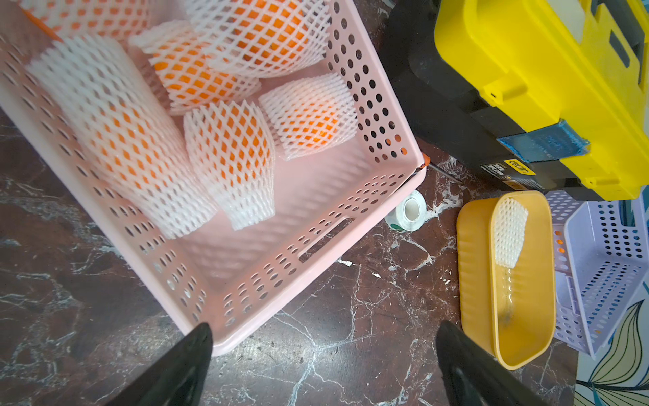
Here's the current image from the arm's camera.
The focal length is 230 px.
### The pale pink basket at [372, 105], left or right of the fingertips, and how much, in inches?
2.1 right

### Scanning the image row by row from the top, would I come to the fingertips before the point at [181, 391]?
yes

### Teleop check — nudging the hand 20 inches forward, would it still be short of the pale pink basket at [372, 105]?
no

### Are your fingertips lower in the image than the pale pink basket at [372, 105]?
yes

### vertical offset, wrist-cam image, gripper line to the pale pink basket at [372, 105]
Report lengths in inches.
2.5 up

